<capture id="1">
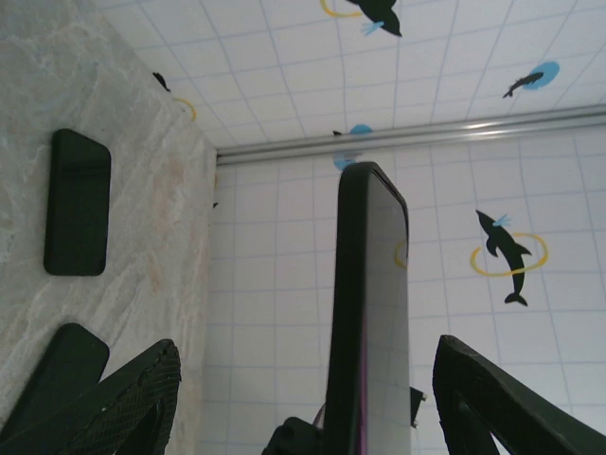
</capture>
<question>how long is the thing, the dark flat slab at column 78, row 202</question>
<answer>15.0 centimetres</answer>
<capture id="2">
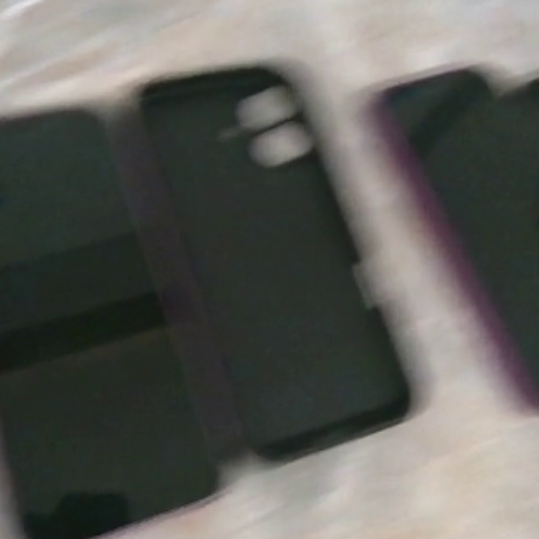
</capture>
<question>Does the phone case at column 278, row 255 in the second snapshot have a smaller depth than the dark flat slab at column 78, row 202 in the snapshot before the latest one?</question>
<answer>yes</answer>
